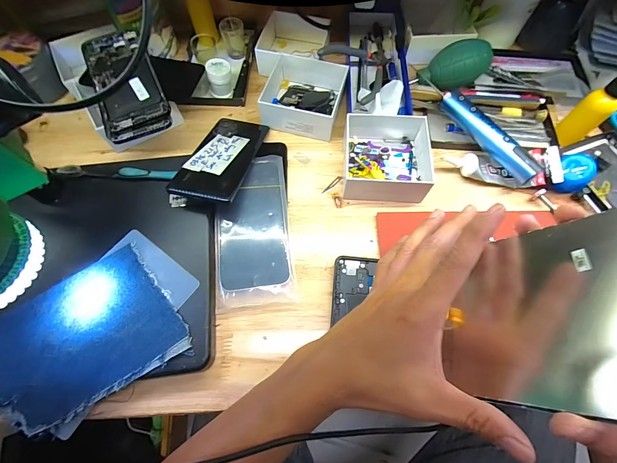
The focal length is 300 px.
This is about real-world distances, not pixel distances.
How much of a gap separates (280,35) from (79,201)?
392mm

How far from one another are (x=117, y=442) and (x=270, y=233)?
0.67 metres

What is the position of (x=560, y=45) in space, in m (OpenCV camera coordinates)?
(0.401, -0.295, 0.471)

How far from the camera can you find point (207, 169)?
1.136ft

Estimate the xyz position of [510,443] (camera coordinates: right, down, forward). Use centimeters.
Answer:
(11.7, 12.2, 17.0)

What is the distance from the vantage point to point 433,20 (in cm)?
48.9

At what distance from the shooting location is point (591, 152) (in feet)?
1.33

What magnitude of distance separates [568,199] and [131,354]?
21.22 inches

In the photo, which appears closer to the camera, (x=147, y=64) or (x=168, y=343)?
(x=168, y=343)

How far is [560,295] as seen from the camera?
39.2 centimetres

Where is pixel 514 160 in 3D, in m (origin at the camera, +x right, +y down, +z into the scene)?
(0.251, -0.086, 0.361)

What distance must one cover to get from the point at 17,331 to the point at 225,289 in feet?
0.64

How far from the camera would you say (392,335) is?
199 mm

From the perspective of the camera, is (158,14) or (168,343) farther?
(158,14)

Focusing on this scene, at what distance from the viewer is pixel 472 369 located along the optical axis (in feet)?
0.79

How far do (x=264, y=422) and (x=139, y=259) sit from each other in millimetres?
214

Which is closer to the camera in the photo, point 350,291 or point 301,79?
point 350,291

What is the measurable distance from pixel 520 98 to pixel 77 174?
1.939 ft

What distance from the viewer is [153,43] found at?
16.86 inches

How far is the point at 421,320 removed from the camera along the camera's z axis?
0.19 meters

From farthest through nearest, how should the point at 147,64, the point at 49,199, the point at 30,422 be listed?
the point at 147,64, the point at 49,199, the point at 30,422

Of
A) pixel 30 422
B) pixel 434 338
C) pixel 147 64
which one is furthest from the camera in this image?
pixel 147 64

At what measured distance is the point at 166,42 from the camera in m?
0.45
